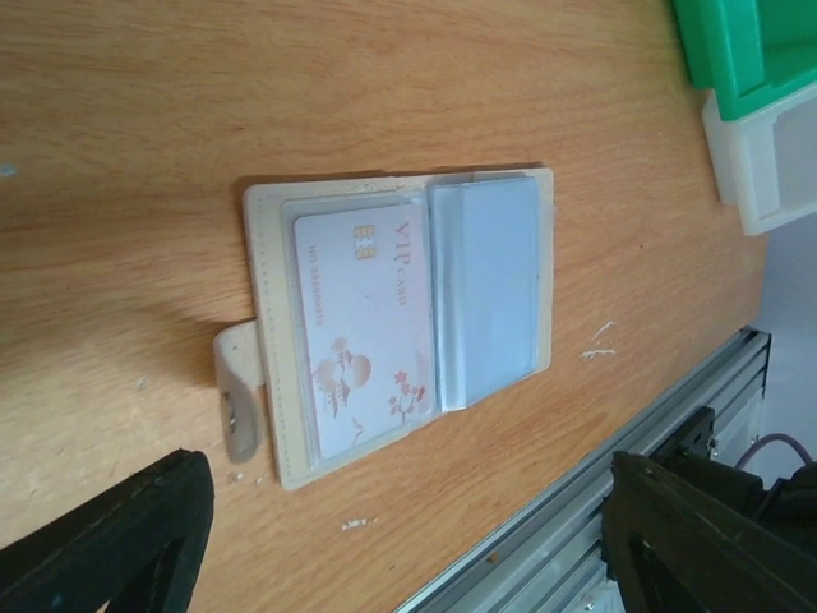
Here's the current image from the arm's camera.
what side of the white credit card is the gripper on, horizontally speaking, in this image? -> right
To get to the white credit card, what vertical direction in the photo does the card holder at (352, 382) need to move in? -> up
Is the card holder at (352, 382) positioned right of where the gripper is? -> no
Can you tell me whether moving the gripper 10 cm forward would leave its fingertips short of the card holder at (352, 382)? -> no
